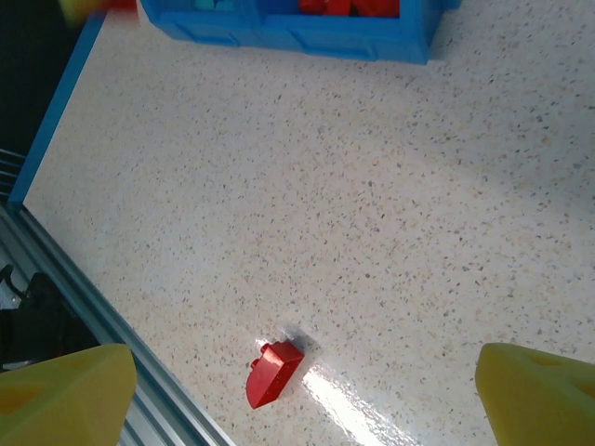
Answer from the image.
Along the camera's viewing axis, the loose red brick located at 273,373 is 278 mm out.
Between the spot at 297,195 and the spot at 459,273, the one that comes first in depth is the spot at 459,273.
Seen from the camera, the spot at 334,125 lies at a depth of 324 mm.
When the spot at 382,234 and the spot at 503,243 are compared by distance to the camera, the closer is the spot at 503,243.
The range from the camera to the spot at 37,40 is 573 mm.
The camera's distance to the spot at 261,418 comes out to 309 mm.
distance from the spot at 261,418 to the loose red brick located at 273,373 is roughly 62 mm
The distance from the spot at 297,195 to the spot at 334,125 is 70 mm.
